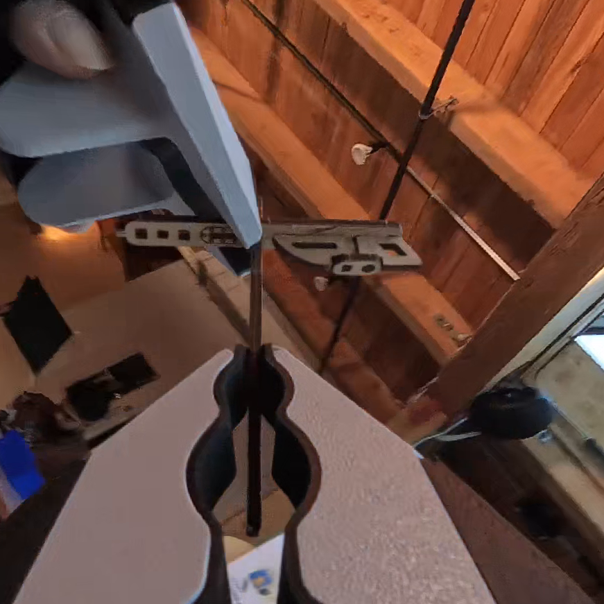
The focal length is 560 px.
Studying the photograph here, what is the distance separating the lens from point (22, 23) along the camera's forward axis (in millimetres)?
152

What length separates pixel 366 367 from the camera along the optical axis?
483.1 centimetres

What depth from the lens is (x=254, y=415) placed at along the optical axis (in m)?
0.131

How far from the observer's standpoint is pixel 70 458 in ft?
9.330

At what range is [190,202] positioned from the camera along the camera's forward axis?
0.605ft

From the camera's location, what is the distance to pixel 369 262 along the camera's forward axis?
17.0 cm

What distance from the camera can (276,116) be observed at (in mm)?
4571

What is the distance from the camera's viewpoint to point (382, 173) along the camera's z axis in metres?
3.840

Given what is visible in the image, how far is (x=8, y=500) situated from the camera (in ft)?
5.249
